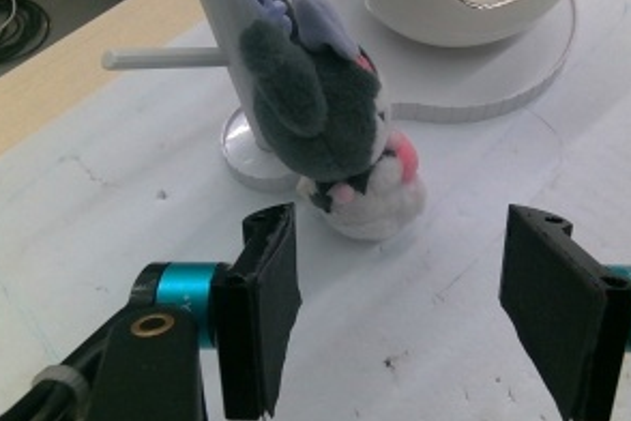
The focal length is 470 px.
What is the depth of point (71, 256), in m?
0.249
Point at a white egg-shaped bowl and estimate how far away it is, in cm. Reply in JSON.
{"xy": [451, 3], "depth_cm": 22.5}
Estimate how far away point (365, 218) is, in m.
0.220
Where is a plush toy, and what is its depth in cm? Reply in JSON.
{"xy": [323, 114], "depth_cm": 16.6}
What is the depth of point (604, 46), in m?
0.299
